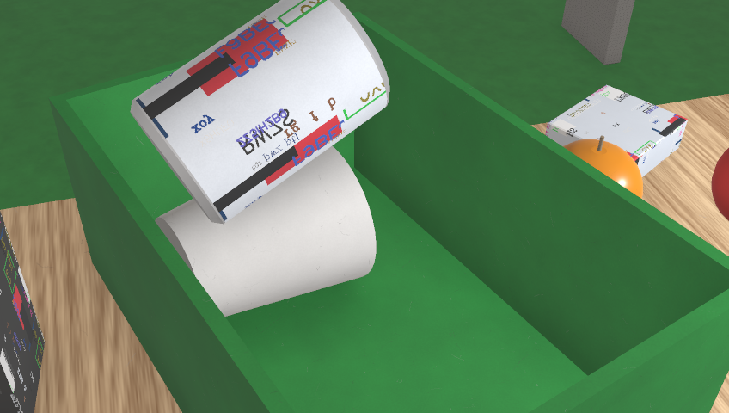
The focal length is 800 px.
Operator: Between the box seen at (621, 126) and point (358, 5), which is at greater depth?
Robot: point (358, 5)
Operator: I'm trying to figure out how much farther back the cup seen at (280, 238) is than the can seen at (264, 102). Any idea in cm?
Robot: 5.5
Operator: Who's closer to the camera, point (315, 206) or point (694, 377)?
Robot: point (694, 377)
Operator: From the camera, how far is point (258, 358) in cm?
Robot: 44.0
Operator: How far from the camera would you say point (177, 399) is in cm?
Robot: 41.4
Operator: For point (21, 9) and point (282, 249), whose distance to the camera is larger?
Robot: point (21, 9)
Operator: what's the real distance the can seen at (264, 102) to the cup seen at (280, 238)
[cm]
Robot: 8.5
